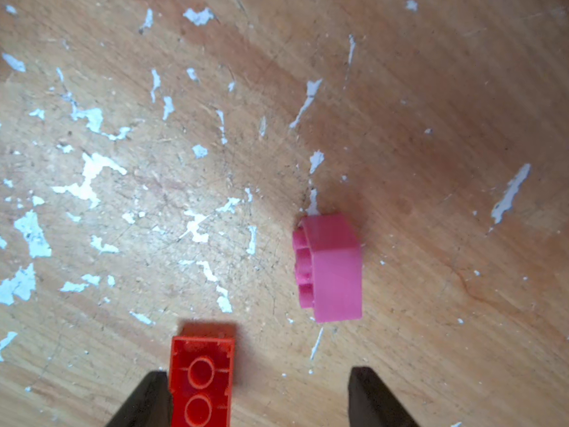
If this photo were flipped left-to-right, would the small pink lego brick @ (326, 244) be to the left or right of the red lego brick @ (202, 356)?
left
If the small pink lego brick @ (326, 244) were moved halfway toward the red lego brick @ (202, 356), would it then be right of the red lego brick @ (202, 356) in the camera's view?
yes
Taking image rows numbered from the bottom, is the row of the red lego brick @ (202, 356) minus the row of the small pink lego brick @ (326, 244) negative or positive?
negative
